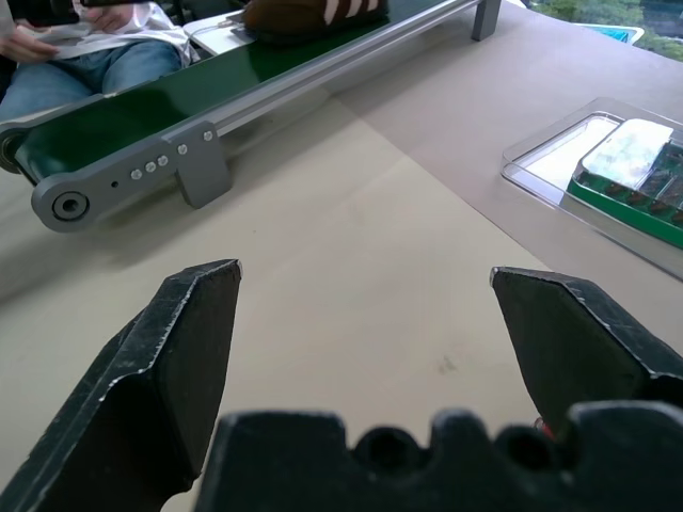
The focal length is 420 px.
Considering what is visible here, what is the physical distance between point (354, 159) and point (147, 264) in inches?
8.05

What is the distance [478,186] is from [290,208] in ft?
0.531

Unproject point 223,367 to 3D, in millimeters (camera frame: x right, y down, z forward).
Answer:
(-23, 23, 86)

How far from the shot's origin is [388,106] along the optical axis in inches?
18.16

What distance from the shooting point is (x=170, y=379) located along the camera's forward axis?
60mm

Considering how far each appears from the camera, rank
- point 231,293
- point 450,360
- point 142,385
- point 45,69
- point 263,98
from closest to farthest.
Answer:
point 142,385
point 231,293
point 450,360
point 263,98
point 45,69

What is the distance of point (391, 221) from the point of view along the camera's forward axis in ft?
1.112

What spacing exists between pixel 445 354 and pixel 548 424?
0.576ft

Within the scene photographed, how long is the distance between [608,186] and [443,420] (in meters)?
0.345

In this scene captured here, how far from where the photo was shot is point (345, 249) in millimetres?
320

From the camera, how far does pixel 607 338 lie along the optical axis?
6.4cm

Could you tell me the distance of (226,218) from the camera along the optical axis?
1.156ft

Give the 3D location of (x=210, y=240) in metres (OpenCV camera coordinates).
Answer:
(-0.100, -0.012, 0.335)

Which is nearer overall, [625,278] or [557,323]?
[557,323]

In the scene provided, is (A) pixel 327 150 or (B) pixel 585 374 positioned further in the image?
(A) pixel 327 150

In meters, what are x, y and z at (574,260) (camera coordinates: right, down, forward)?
(0.168, 0.003, 0.296)

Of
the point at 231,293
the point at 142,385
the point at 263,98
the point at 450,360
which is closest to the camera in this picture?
the point at 142,385

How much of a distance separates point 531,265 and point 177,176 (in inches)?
10.65

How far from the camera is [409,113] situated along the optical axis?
0.450 metres

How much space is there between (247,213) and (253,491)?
0.325 meters

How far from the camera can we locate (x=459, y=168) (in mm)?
382

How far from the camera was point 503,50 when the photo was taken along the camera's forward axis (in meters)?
0.542
